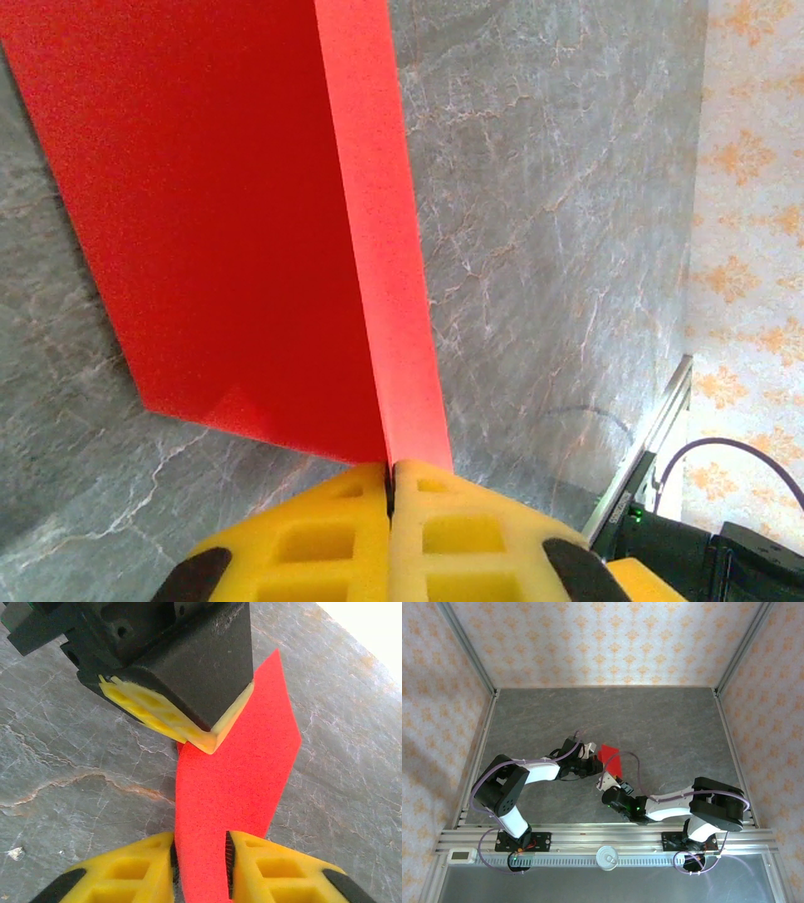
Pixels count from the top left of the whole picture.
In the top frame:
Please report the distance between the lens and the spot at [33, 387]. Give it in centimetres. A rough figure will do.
Somewhere near 8 cm.
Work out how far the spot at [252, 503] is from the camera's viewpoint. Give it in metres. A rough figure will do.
Estimated at 0.12 m.
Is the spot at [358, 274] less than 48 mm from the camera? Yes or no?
no
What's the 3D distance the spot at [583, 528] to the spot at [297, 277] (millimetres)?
Roughly 356 mm in a straight line.
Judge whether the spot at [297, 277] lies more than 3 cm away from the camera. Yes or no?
yes
